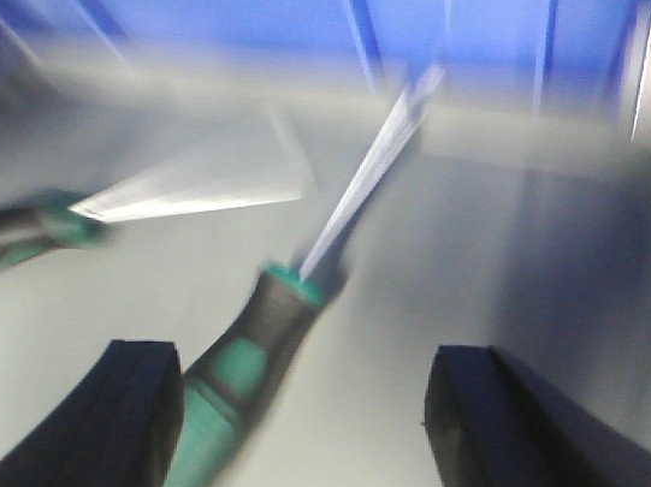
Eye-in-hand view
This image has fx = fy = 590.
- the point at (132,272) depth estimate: 258 mm
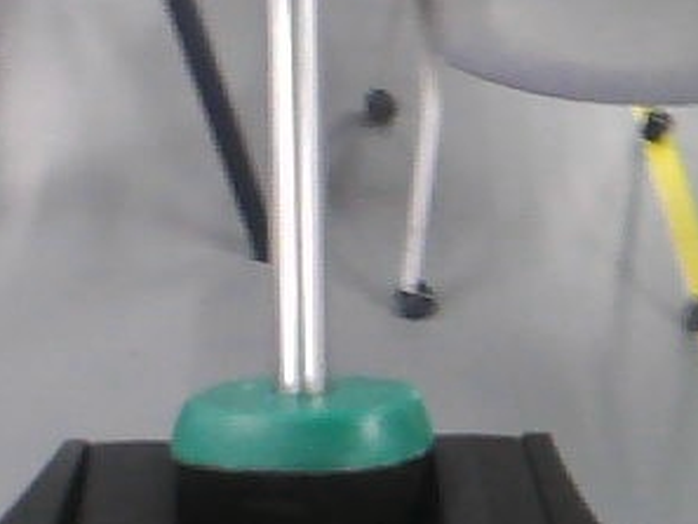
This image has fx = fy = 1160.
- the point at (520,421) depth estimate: 1586 mm
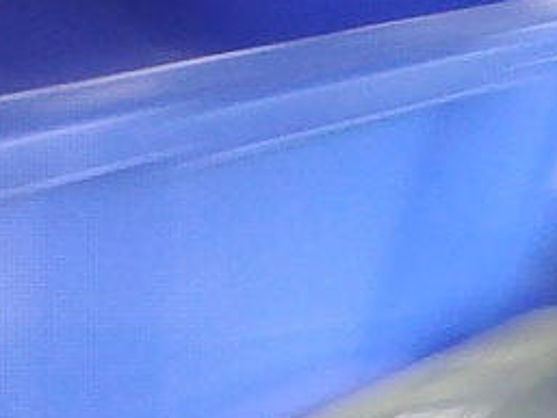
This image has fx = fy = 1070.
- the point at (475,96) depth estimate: 329 mm
